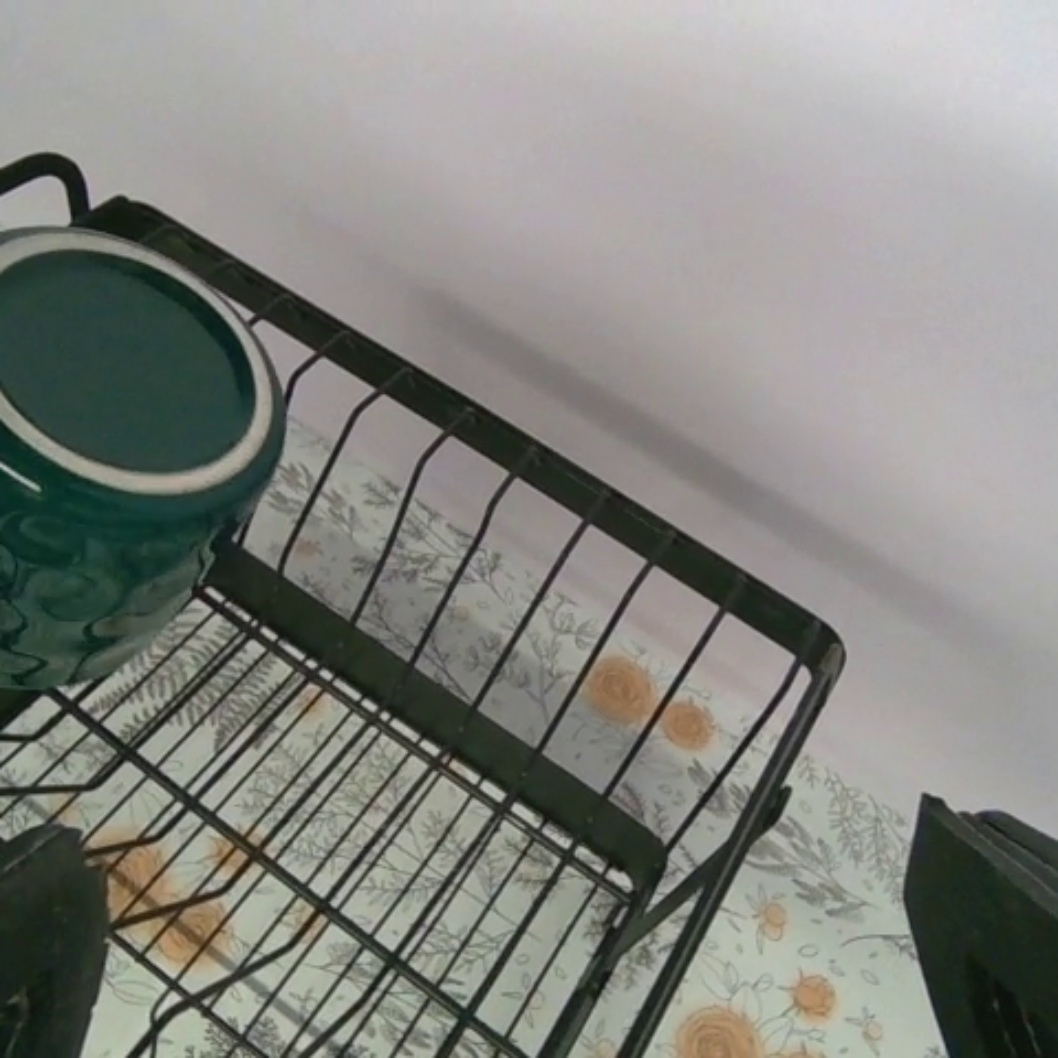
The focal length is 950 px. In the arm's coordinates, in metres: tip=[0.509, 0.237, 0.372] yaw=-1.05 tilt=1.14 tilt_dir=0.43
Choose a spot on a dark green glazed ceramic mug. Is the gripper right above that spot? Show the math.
Dark green glazed ceramic mug: at (60, 468)
Spot straight below the gripper: below the picture
Offset right in the picture ≈ -0.089 m
Offset up in the picture ≈ 0.104 m
Picture right, in the arm's axes = (cos(yaw), sin(yaw)) = (cos(-1.05), sin(-1.05)) = (0.498, -0.867)
Picture up, in the arm's axes = (-sin(yaw), cos(yaw)) = (0.867, 0.498)
Move = offset right × picture right + offset up × picture up = -0.089 × (0.498, -0.867) + 0.104 × (0.867, 0.498) = (0.046, 0.129) m
New position = tip + move = (0.509, 0.237) + (0.046, 0.129) = (0.555, 0.366) m
Distance to move = √(0.046² + 0.129²) = 0.137 m
Lined up (within 0.02 m)? 0.137 ≥ 0.02, so no
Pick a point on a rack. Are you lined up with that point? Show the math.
Rack: at (358, 821)
Spot straight below the gripper: below the picture
Offset right in the picture ≈ -0.019 m
Offset up in the picture ≈ 0.144 m
Picture right, in the arm's axes = (cos(yaw), sin(yaw)) = (cos(-1.05), sin(-1.05)) = (0.498, -0.867)
Picture up, in the arm's axes = (-sin(yaw), cos(yaw)) = (0.867, 0.498)
Move = offset right × picture right + offset up × picture up = -0.019 × (0.498, -0.867) + 0.144 × (0.867, 0.498) = (0.115, 0.088) m
New position = tip + move = (0.509, 0.237) + (0.115, 0.088) = (0.624, 0.325) m
Distance to move = √(0.115² + 0.088²) = 0.145 m
Lined up (within 0.02 m)? 0.145 ≥ 0.02, so no
